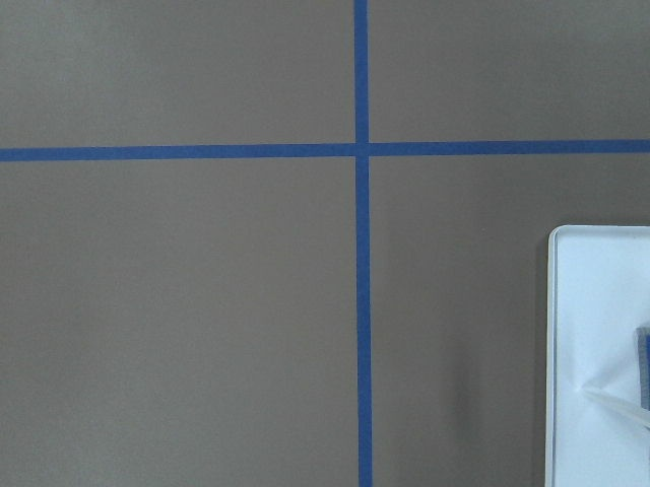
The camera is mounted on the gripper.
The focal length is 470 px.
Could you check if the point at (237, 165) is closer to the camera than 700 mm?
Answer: Yep.
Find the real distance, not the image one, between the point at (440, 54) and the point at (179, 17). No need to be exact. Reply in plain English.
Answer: About 201 mm, straight-line.
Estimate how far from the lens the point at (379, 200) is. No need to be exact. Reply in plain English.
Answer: Somewhere near 353 mm.
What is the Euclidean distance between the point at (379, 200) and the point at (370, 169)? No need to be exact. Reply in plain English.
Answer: The distance is about 24 mm.
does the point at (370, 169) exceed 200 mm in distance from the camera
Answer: Yep.
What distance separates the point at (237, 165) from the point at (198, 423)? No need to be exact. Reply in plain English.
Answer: Roughly 195 mm.
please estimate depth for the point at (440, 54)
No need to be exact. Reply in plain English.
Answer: About 356 mm.
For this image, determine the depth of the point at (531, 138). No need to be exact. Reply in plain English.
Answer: That's 352 mm.
